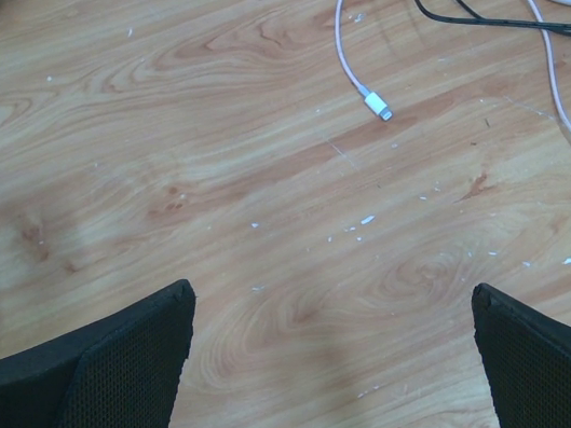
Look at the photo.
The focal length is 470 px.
<question>Please report the distance between the lens and pixel <4, 370>. Report lengths in millimetres.</question>
<answer>About 83 mm.</answer>
<question>What's the as-the-crow-flies distance from pixel <567, 399> to pixel <204, 402>? Report lengths in millimetres.</question>
<answer>Roughly 220 mm in a straight line.</answer>
<question>Taking depth into account, what's the distance between pixel <233, 1> and pixel <4, 370>? Report lengths in millimetres.</question>
<answer>Just about 325 mm.</answer>
<question>how far away is pixel <355, 135> from pixel <545, 323>
Report lengths in millimetres.</question>
<answer>Somewhere around 222 mm.</answer>
<question>I need to know if pixel <545, 323> is closer than 40 mm to the camera.</question>
<answer>no</answer>
<question>How far is pixel <204, 402> from me, looking through this camera? Report lengths in millimetres.</question>
<answer>Somewhere near 264 mm.</answer>
